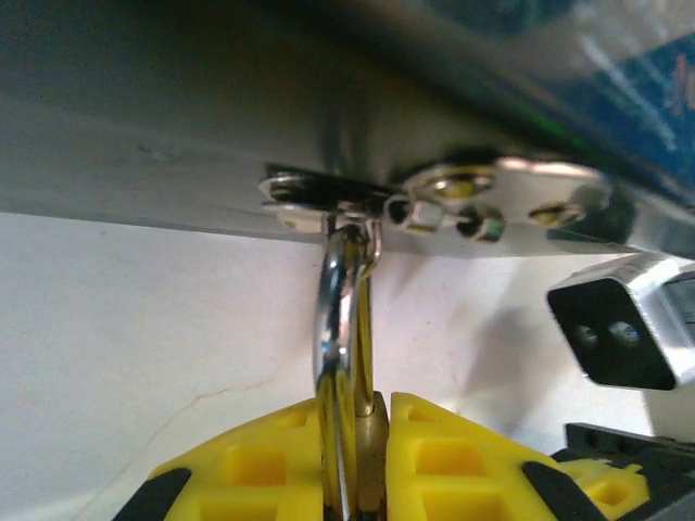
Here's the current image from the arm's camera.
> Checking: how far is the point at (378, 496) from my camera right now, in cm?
7 centimeters from the camera.
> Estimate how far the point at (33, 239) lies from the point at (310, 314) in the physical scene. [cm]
Roughly 6 centimeters in a straight line.
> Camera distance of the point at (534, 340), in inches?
The point at (534, 340) sits about 8 inches away.
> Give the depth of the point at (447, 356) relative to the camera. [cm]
The point at (447, 356) sits about 16 centimeters away.
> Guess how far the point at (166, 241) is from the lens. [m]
The point at (166, 241) sits about 0.09 meters away.
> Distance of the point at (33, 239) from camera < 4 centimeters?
no
